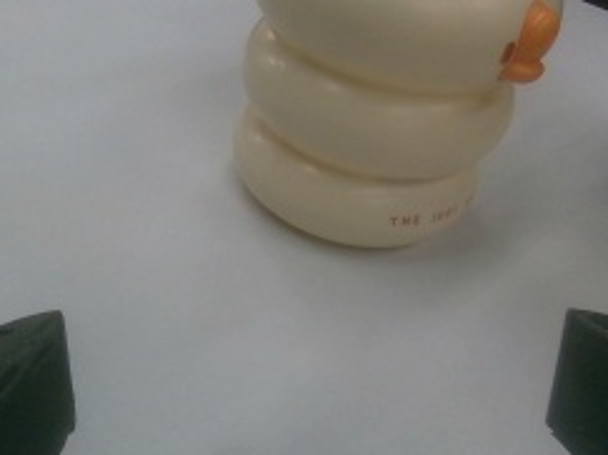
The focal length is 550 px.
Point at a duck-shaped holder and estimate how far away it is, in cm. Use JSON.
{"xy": [381, 76], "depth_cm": 16.0}
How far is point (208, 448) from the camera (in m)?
0.148
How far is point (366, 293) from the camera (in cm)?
19.9
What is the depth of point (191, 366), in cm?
16.6
